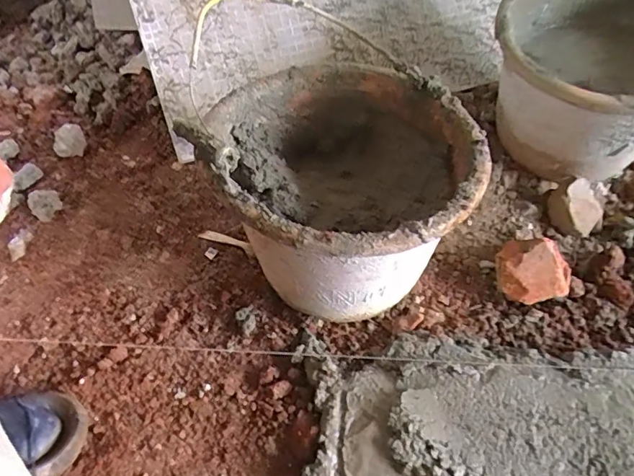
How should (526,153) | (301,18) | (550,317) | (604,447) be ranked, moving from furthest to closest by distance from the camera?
(301,18)
(526,153)
(550,317)
(604,447)

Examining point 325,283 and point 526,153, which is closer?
point 325,283

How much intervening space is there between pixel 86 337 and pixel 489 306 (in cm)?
47.0

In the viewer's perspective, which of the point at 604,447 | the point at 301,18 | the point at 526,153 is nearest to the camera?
the point at 604,447

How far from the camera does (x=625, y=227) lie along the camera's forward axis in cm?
60.3

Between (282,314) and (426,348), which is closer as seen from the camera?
(426,348)

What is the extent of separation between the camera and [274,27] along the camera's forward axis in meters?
0.72

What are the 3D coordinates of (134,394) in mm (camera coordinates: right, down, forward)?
(-194, 166, 515)

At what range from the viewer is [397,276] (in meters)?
0.47

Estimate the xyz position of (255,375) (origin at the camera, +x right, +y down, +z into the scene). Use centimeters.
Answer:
(-6.6, 14.6, 51.7)

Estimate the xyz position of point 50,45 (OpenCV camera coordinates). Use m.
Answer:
(-0.515, -0.372, 0.935)

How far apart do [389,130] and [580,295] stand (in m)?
0.30

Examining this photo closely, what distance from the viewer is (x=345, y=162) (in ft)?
1.84

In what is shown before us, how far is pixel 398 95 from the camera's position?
0.53 meters

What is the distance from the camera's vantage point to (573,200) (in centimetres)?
60.5

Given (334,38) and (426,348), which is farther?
(334,38)

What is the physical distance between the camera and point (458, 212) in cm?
39.1

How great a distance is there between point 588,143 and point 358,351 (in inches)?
14.04

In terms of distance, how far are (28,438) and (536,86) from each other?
62.4cm

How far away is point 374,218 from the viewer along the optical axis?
0.49m

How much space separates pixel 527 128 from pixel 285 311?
1.214 ft

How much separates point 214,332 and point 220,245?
0.13 meters

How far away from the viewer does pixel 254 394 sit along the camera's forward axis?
0.51m
